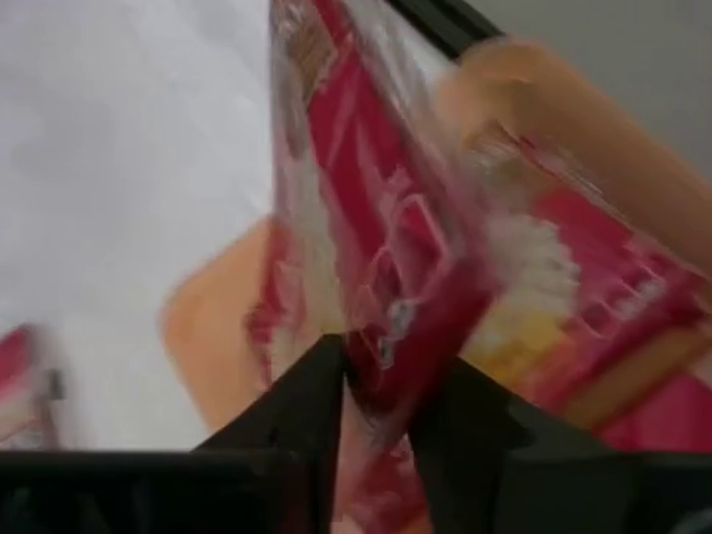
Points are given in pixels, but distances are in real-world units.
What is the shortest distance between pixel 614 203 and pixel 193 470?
192 mm

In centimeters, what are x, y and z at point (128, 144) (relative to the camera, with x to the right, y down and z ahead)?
(-15.8, -8.5, 31.9)

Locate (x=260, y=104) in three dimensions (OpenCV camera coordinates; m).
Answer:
(-0.061, -0.103, 0.300)

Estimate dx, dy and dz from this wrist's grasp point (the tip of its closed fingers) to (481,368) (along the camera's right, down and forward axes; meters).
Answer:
(0.044, 0.019, 0.073)

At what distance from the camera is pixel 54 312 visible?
294mm

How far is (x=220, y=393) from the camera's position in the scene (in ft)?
0.623

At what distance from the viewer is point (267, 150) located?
28.8 cm

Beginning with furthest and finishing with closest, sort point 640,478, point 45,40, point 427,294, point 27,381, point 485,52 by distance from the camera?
point 45,40
point 27,381
point 485,52
point 427,294
point 640,478

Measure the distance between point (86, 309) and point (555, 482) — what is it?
306 mm

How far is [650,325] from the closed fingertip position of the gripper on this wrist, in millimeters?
120

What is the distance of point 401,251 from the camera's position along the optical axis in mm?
77

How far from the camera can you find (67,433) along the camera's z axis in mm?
264

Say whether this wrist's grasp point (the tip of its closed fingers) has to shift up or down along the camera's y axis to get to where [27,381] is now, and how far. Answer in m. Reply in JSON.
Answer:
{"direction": "down", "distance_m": 0.049}

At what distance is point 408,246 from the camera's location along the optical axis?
0.075m

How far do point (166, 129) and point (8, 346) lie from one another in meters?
0.172

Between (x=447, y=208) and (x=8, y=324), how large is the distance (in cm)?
34.0

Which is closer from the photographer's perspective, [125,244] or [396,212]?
[396,212]

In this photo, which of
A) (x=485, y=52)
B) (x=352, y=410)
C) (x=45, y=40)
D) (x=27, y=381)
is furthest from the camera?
(x=45, y=40)

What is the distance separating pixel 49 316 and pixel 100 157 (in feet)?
0.373

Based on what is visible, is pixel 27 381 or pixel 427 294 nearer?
pixel 427 294

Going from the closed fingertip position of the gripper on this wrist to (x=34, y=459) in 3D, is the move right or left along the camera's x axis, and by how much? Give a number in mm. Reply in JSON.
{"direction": "left", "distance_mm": 26}

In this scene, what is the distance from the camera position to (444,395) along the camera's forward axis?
78mm

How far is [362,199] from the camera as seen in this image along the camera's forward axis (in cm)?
8.6

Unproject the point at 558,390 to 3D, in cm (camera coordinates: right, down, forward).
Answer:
(7.2, 4.4, 17.5)

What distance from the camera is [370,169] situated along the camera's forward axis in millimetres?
84

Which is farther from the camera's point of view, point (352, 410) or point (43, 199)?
point (43, 199)

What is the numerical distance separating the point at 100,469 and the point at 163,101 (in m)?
0.337
